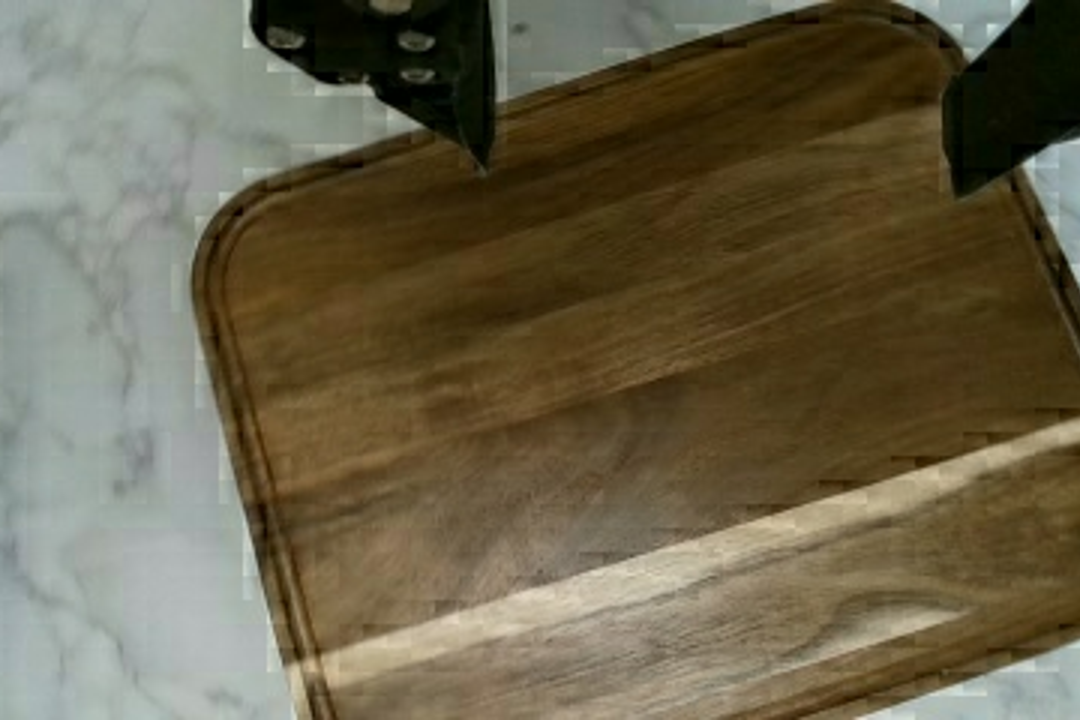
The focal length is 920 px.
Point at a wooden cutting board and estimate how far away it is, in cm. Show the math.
Position in the image: (685, 436)
Edge pixels: (256, 537), (1073, 286)
Apparent size = √((1073 - 256)² + (537 - 286)²) = 855 px
Actual size ≈ 39.7 cm
Depth = focal length · actual size / apparent size = 920 · 39.7 / 855 = 42.7 cm
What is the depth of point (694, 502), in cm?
41.7
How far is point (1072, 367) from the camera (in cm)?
43.0
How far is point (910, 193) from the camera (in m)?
0.445
